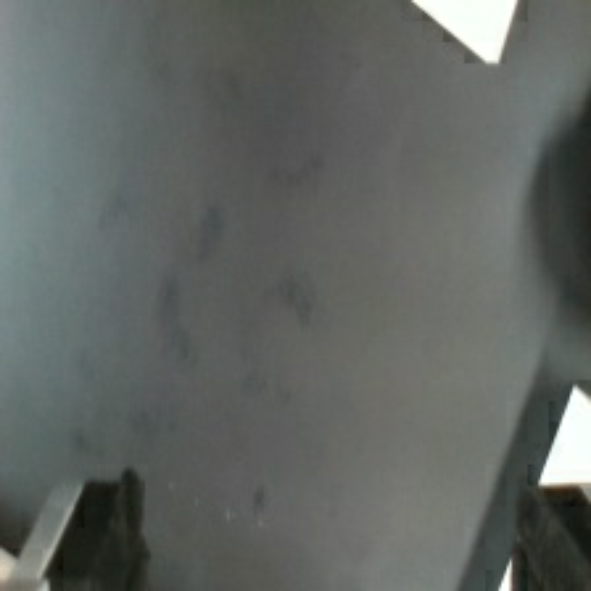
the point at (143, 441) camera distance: 0.19 metres
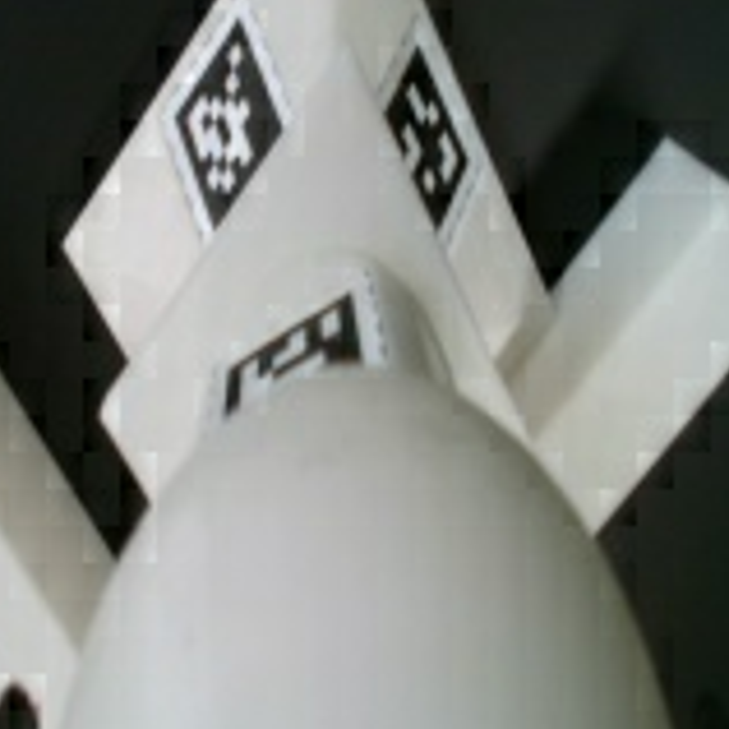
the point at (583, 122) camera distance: 0.19 metres
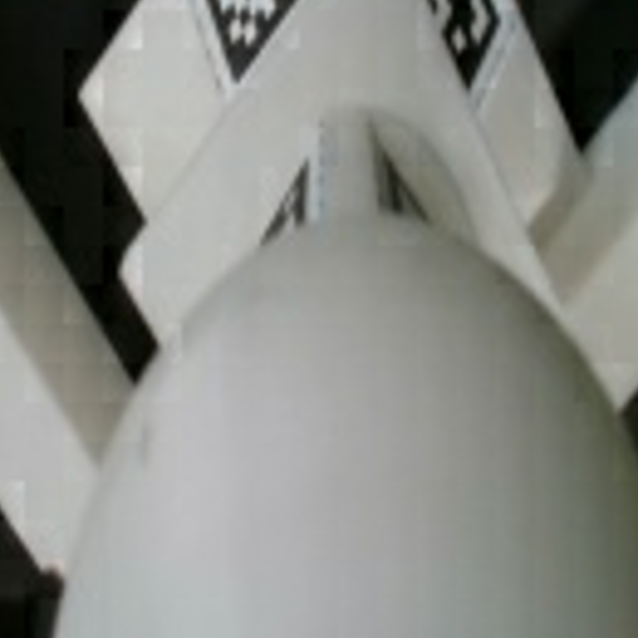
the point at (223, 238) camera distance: 0.13 metres
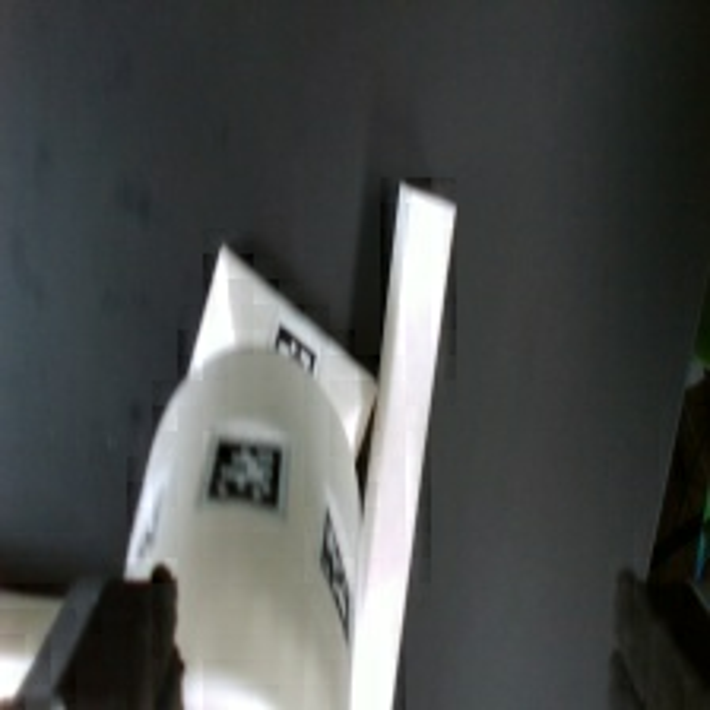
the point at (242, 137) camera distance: 0.24 metres
